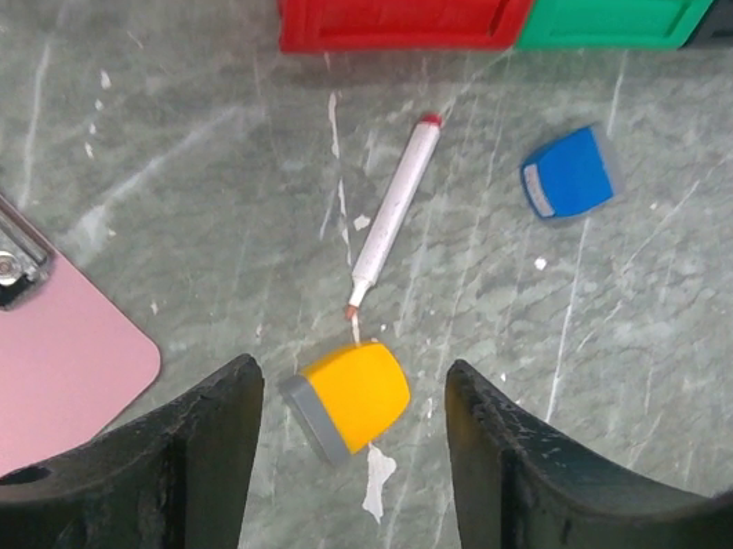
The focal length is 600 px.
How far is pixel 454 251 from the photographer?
320 mm

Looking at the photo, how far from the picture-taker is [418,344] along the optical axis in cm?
31.0

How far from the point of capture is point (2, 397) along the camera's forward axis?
23.5 cm

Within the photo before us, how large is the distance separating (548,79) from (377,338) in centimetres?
18.2

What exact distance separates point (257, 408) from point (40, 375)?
0.14 m

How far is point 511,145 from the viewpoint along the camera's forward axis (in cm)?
33.5

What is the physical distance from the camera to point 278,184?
283 mm

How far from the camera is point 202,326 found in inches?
10.54

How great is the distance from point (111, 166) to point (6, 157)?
3.9 cm

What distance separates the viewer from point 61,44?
0.815 ft

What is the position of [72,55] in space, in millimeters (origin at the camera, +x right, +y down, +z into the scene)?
(-121, -90, 250)

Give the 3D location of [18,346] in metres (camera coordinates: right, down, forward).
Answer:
(-0.138, 0.029, 0.237)

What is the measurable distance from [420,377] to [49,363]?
0.17 m

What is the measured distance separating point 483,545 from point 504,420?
2.1cm

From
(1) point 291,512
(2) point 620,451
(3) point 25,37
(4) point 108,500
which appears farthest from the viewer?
(2) point 620,451

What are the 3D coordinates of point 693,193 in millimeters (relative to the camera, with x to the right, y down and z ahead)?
(218, -54, 393)

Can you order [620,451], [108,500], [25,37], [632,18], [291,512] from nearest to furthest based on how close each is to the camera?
[108,500], [25,37], [291,512], [632,18], [620,451]

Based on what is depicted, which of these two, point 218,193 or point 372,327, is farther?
point 372,327

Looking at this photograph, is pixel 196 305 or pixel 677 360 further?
pixel 677 360

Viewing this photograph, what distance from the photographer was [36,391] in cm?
23.9

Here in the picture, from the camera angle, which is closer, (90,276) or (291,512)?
(90,276)

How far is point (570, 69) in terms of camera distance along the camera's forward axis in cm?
35.4

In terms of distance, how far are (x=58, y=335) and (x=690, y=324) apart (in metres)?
0.37
